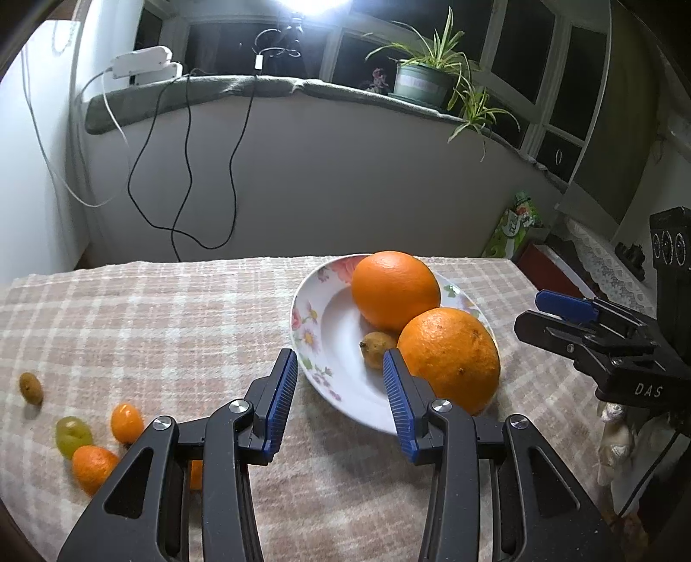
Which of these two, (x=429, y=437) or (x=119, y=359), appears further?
(x=119, y=359)

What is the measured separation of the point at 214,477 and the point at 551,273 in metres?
0.92

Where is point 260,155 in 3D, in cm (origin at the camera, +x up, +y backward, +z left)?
(24.7, -44.3, 15.2)

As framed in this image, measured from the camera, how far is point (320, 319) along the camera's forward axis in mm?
204

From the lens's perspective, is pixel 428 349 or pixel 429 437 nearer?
pixel 429 437

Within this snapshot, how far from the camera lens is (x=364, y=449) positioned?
153 millimetres

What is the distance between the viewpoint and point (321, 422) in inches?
6.41

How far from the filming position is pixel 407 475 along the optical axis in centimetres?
14.0

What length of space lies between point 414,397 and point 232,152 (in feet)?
1.60

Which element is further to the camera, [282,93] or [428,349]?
[282,93]

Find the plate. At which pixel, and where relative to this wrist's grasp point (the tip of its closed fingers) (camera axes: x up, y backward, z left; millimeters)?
[311,320], offset (10, -65, 21)

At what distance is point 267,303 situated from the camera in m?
0.23

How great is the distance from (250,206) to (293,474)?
0.50m

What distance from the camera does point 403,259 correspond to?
20.2 cm

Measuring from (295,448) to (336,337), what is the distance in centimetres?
9.1

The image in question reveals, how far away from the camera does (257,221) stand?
1.786 ft

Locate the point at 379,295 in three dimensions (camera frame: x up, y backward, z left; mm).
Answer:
(-6, -194, -29)

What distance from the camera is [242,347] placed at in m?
0.19
